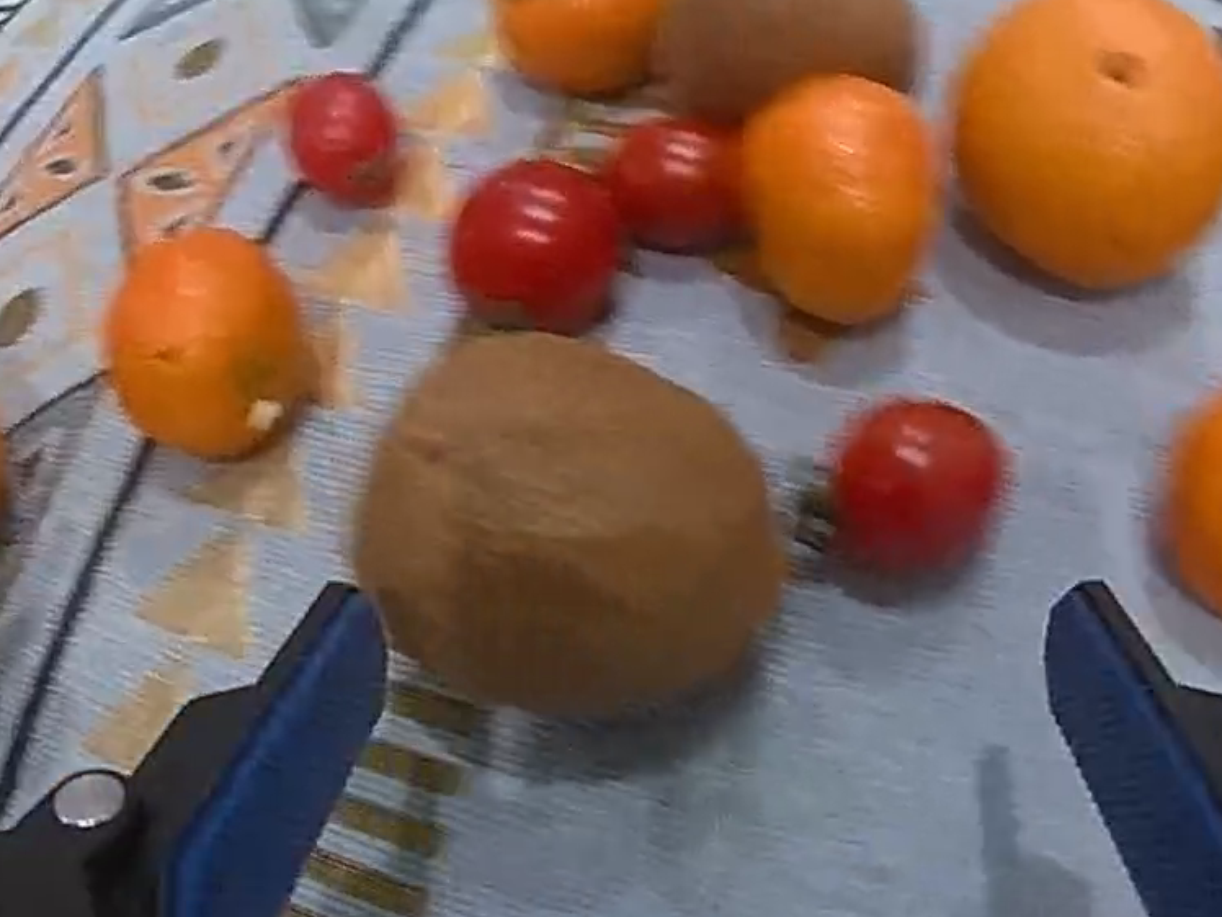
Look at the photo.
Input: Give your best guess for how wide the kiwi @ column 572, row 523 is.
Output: 5.8 cm
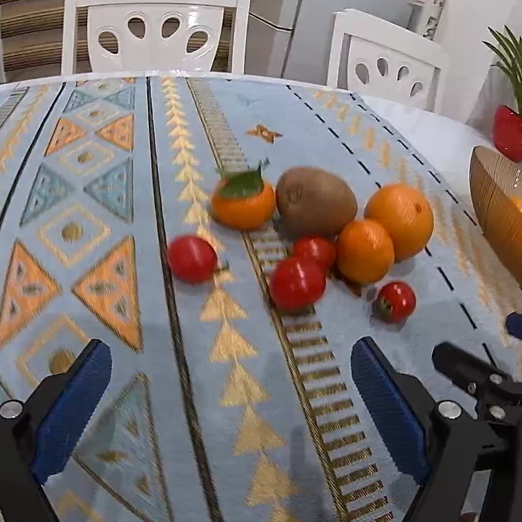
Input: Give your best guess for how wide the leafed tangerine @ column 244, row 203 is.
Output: 4.9 cm
